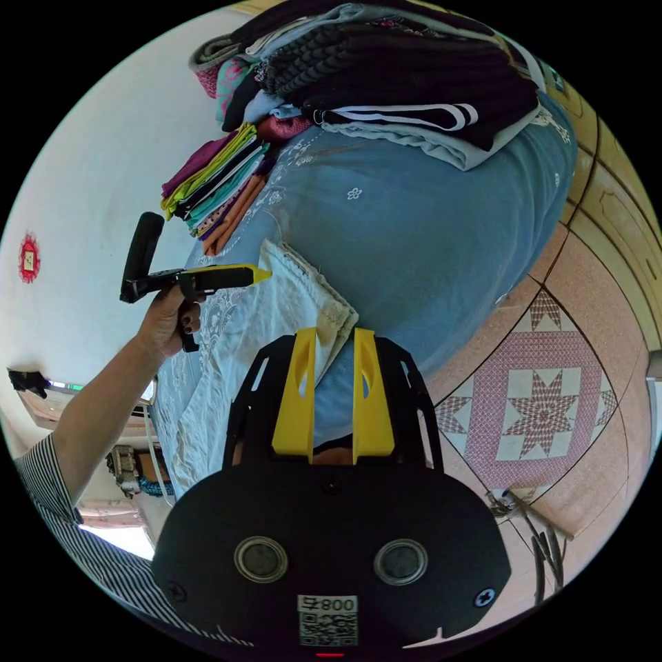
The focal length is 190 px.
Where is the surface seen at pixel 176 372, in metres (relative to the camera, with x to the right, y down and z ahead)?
(-0.926, 0.206, 0.916)

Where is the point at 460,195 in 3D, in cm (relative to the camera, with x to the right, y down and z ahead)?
(20.0, -22.2, 21.5)

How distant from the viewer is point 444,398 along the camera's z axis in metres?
0.86

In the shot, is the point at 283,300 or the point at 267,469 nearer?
the point at 267,469

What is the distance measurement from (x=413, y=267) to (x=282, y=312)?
0.25m

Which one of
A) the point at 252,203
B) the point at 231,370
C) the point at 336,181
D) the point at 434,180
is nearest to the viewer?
the point at 434,180

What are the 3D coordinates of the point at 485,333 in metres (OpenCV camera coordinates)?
(0.755, -0.018, 0.780)

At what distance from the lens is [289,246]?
427mm

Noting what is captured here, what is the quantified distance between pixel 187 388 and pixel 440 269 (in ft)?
3.53

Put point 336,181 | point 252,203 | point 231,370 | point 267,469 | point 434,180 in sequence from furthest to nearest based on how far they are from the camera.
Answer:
point 252,203 > point 231,370 > point 336,181 > point 434,180 > point 267,469

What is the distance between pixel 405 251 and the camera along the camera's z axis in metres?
0.27

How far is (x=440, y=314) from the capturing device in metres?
0.27

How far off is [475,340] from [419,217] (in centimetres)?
81.0

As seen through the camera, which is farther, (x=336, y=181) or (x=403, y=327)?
(x=336, y=181)

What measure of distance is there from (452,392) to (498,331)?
0.39m

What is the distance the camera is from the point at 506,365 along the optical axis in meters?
0.71

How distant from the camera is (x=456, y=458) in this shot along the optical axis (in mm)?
771

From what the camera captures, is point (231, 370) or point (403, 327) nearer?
point (403, 327)

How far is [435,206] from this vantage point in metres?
0.24

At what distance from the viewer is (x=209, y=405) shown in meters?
0.53

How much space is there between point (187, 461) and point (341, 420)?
933mm

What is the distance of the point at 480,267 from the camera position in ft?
0.77

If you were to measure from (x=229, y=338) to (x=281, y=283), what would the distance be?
267mm
